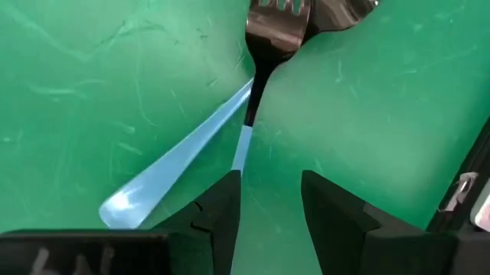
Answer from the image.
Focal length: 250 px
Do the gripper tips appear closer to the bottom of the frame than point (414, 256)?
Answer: No.
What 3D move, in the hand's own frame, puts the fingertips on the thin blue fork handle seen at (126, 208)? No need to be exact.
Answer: The gripper should go 7 centimetres to the left, 2 centimetres down and 1 centimetre forward.
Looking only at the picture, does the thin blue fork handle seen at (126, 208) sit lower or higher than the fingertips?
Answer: The thin blue fork handle seen at (126, 208) is lower in the picture.
